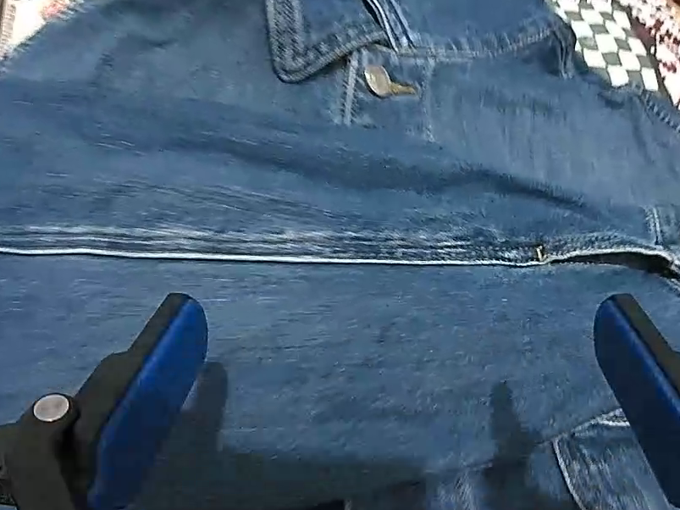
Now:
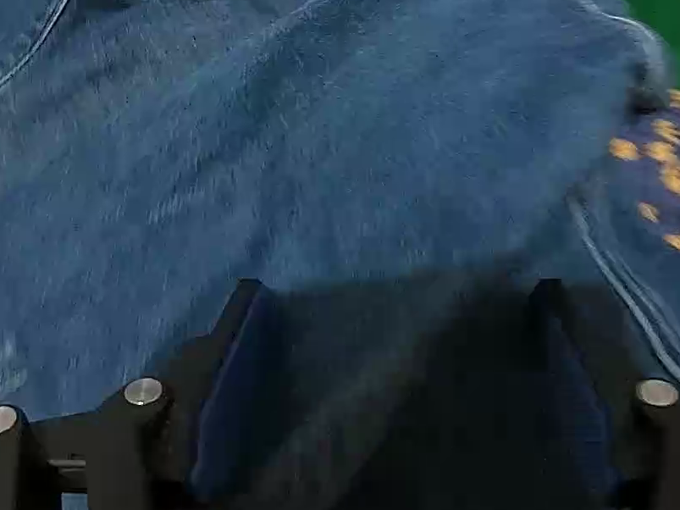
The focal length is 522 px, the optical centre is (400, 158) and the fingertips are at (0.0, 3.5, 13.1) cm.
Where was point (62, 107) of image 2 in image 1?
[503, 108]
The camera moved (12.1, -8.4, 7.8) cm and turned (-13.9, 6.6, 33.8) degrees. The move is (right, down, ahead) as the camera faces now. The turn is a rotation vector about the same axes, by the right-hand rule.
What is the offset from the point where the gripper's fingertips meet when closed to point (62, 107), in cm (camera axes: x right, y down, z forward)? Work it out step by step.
Same point in image 1: (503, 108)
Lens distortion: too large to triangulate
Depth ~ 17.8 cm
Right of the camera ~ -13.6 cm
Down from the camera ~ -2.1 cm
Offset = (right, down, depth) - fingertips = (-13.6, -2.1, 17.8) - (0.0, 3.5, 13.1) = (-13.6, -5.6, 4.7) cm
Between the fingers? no
